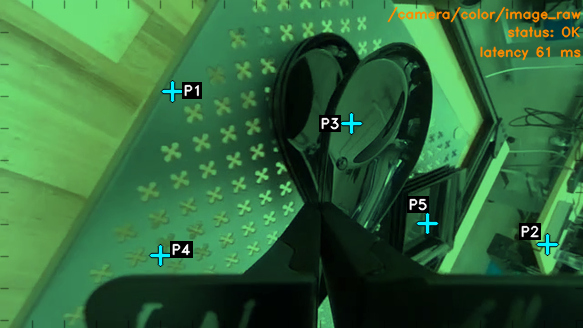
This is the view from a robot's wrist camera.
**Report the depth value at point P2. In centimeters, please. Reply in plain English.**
The distance from the camera to point P2 is 157.5 centimetres.

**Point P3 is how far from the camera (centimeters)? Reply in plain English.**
In camera coordinates, point P3 has a depth of 12.5 centimetres.

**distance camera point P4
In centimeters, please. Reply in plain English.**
The depth of point P4 is 11.3 centimetres.

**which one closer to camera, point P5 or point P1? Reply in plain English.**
Between point P1 and point P5, the nearer to the camera turns out to be point P1.

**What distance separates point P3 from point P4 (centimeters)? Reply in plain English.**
The real-world distance between point P3 and point P4 is approximately 9.3 centimetres.

